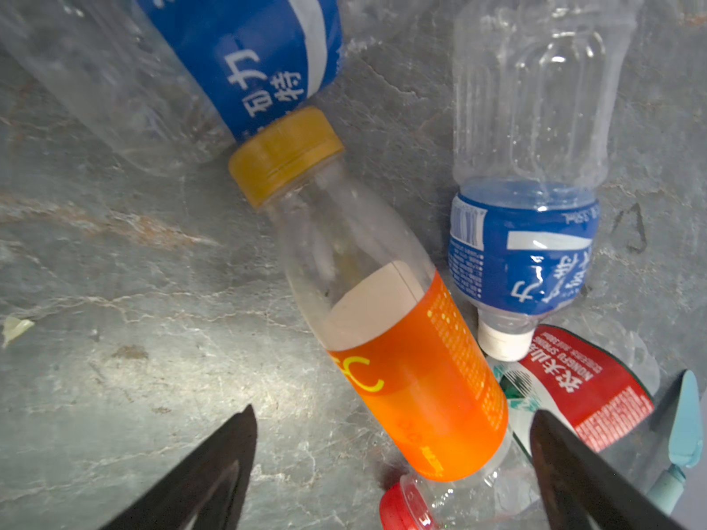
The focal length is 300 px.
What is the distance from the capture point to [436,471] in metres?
0.13

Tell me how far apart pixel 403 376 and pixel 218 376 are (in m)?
0.09

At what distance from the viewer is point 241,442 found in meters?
0.09

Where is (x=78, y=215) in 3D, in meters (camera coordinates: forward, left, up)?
(0.126, 0.104, 0.018)

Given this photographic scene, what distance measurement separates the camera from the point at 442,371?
11.3cm

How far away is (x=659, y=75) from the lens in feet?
0.63

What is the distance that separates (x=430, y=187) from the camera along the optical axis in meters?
0.16

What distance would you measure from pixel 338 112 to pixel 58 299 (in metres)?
0.13

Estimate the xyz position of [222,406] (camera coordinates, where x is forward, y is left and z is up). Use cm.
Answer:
(15.4, 6.3, -6.4)

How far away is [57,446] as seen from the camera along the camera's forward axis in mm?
140

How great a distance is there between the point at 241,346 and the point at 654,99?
31.8 centimetres

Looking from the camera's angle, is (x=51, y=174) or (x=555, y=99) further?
(x=51, y=174)

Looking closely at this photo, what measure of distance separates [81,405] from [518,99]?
208 millimetres

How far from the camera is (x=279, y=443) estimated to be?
16.6 cm

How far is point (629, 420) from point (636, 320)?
6.09 inches

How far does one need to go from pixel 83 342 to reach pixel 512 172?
18.4 centimetres

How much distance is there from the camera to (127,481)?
15.0 cm

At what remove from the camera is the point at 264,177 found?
0.10 m

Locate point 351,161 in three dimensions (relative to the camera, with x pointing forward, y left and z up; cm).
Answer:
(14.8, 0.0, 4.8)

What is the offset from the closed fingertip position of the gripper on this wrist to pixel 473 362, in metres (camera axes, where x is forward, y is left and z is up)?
(0.028, -0.041, 0.011)

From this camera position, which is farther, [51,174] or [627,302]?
[627,302]

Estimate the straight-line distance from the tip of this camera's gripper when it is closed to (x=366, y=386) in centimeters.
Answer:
2.4

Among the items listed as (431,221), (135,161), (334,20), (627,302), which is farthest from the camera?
(627,302)

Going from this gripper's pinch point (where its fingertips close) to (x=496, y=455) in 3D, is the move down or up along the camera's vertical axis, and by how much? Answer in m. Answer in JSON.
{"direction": "down", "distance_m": 0.029}

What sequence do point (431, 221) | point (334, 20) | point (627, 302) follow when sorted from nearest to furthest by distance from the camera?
point (334, 20), point (431, 221), point (627, 302)

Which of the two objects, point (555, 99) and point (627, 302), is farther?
point (627, 302)

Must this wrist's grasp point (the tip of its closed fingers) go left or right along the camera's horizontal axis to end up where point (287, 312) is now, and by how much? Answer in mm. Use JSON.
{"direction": "left", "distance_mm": 42}
